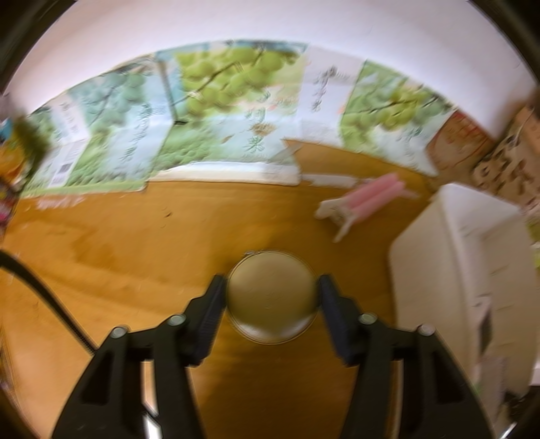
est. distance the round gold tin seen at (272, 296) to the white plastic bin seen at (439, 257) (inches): 4.2
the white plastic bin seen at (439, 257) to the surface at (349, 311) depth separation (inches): 0.9
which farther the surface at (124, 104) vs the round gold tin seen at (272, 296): surface at (124, 104)
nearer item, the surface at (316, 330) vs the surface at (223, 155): surface at (316, 330)
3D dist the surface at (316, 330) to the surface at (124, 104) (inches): 12.7
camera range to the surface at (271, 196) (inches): 7.2
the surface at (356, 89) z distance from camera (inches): 7.2
